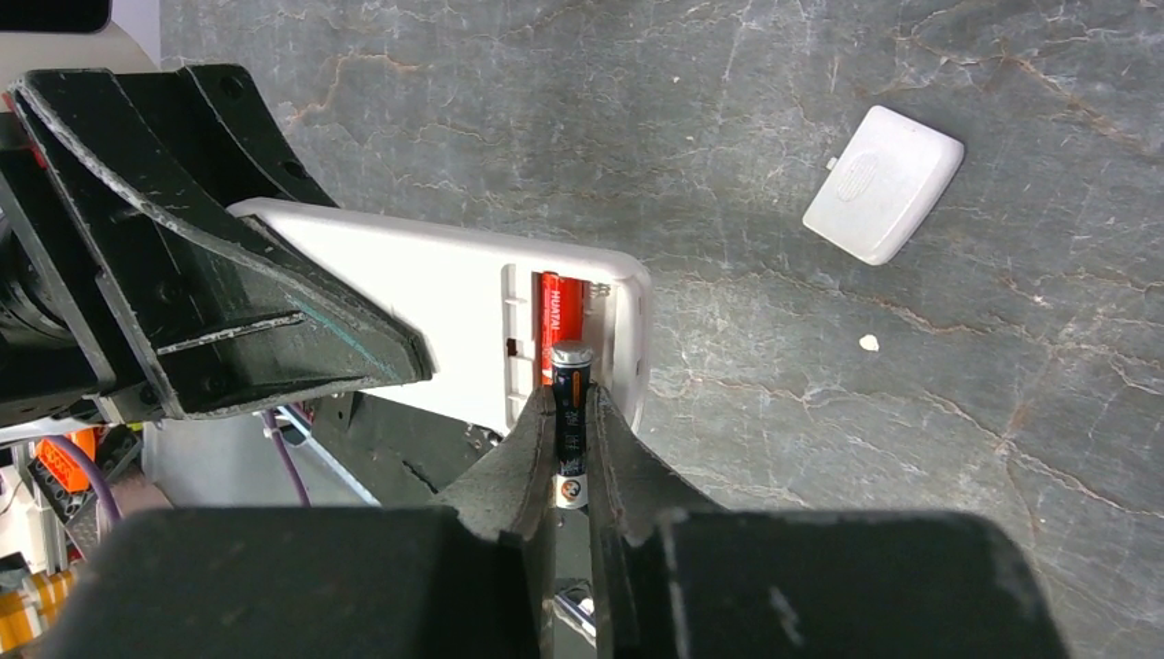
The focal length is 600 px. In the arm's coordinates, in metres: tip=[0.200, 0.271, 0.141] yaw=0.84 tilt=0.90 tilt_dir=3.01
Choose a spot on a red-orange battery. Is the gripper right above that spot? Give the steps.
Red-orange battery: at (563, 291)
Where the gripper would land: (755, 325)
Error right in the picture ≈ 0.001 m
Error up in the picture ≈ 0.028 m
Picture right, in the arm's axes = (cos(yaw), sin(yaw)) = (cos(0.84), sin(0.84)) = (0.667, 0.745)
Picture up, in the arm's axes = (-sin(yaw), cos(yaw)) = (-0.745, 0.667)
Move = error right * picture right + error up * picture up = 0.001 * (0.667, 0.745) + 0.028 * (-0.745, 0.667) = (-0.020, 0.019) m
Target = tip + move = (0.200, 0.271) + (-0.020, 0.019) = (0.180, 0.290) m
Length of the move = sqrt((-0.020)^2 + 0.019^2) = 0.028 m
Lined up (within 0.02 m)? 0.028 >= 0.02, so no
